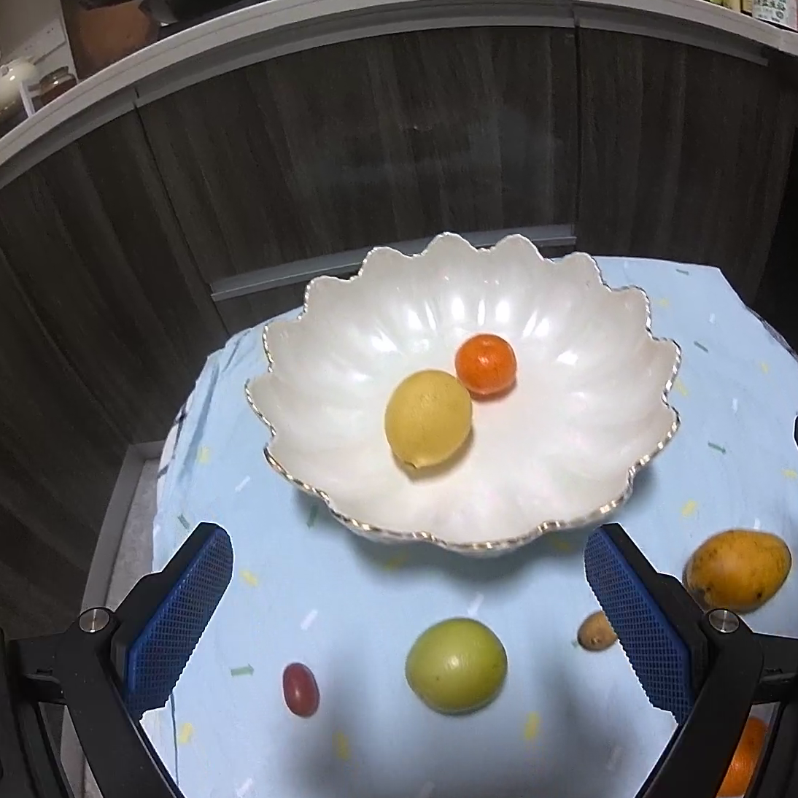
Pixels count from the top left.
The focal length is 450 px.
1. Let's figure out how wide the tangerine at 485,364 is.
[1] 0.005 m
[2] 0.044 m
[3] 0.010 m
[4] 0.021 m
2
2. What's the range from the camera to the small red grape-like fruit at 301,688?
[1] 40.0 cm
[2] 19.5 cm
2
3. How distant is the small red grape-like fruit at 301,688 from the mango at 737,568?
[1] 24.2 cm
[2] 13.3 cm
1
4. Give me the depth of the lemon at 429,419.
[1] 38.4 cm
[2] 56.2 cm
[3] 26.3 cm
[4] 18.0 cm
3
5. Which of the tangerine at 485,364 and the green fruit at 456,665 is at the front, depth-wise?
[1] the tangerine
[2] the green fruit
2
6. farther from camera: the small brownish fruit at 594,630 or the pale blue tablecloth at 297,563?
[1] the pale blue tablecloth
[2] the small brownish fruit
1
